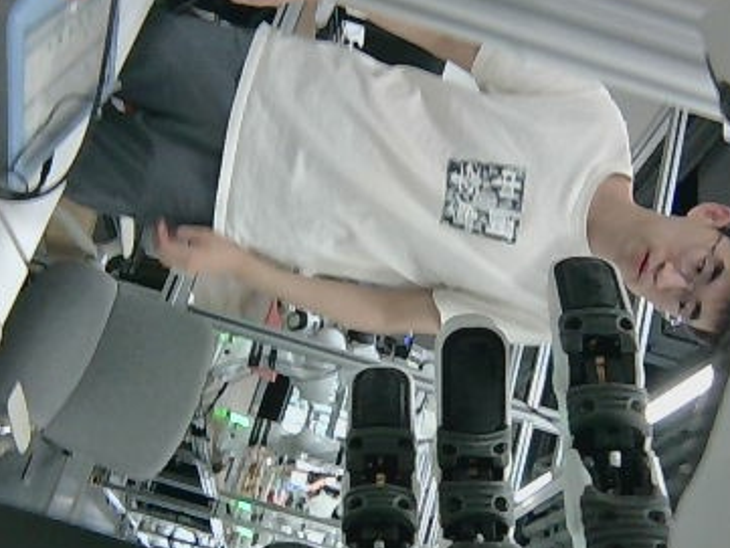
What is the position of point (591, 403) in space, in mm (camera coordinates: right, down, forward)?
(47, 27, 190)

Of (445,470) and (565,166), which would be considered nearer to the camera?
(445,470)

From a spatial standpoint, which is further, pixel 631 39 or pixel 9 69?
pixel 9 69

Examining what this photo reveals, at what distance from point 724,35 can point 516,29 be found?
497mm

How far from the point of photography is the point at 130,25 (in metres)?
1.15

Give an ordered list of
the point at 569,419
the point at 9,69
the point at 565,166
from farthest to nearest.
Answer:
1. the point at 565,166
2. the point at 9,69
3. the point at 569,419

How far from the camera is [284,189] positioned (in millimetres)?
1261

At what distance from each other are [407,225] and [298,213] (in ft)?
0.48

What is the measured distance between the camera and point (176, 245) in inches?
49.94

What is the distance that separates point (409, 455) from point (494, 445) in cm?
2.1

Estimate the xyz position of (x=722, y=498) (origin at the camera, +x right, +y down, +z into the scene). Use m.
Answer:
(0.030, 0.019, 0.077)

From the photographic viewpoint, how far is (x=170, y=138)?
1268 millimetres

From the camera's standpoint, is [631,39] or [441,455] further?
[631,39]

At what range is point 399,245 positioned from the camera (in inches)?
50.13

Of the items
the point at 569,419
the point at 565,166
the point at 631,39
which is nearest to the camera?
the point at 569,419

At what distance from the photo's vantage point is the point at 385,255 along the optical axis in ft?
4.20

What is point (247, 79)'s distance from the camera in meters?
1.24

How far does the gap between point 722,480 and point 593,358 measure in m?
0.12

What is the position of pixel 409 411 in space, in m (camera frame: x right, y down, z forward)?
(0.011, 0.034, 0.227)

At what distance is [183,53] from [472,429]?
1105 mm

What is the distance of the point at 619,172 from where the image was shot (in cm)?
125.0

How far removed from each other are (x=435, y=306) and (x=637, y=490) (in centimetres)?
114.5

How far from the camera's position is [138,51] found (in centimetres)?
123.9
